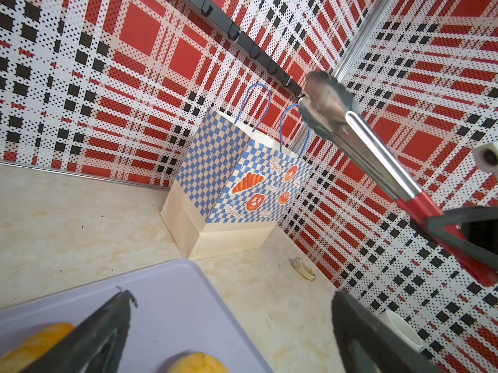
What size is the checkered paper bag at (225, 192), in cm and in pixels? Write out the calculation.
Real span ~ 37.4 cm
Edges: (186, 257), (263, 133)
Span in pixels = sqrt((263 - 186)**2 + (257 - 133)**2) = 146 px
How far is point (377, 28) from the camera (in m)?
0.764
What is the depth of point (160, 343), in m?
0.289
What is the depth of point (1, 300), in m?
0.247
